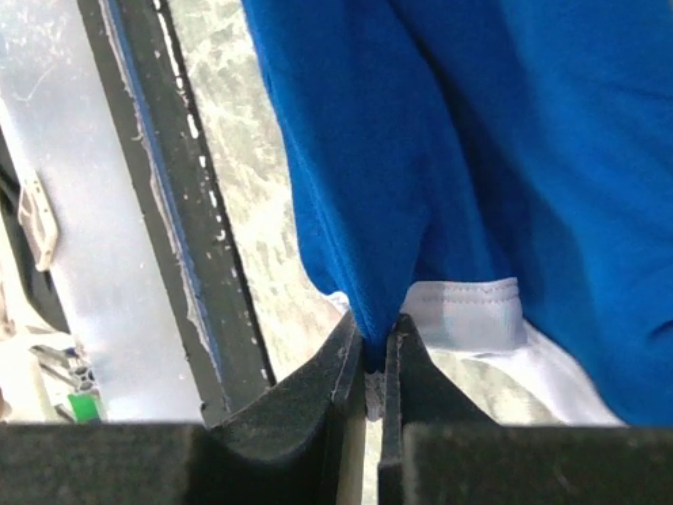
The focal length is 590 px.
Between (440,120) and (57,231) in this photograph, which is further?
(57,231)

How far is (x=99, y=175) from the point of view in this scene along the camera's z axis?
0.493m

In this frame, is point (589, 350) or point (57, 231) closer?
point (589, 350)

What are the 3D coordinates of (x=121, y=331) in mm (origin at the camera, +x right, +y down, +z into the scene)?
(-203, 76, 588)

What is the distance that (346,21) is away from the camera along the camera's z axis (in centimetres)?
14.8

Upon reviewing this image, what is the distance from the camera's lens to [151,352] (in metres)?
0.518

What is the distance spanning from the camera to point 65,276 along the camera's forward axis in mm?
725

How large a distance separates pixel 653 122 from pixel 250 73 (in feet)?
0.628

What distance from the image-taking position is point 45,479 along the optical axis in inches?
1.34

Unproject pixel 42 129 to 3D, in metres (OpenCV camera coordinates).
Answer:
(-0.287, -0.121, 0.612)

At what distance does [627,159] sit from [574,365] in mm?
59

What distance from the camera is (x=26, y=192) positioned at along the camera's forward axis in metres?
0.702

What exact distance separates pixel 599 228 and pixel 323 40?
8.1 cm

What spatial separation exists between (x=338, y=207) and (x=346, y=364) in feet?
0.148

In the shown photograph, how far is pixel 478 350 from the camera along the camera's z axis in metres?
0.161

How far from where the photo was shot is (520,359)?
167mm

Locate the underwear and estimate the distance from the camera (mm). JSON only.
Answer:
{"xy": [494, 106], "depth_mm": 149}

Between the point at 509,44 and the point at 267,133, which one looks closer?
the point at 509,44
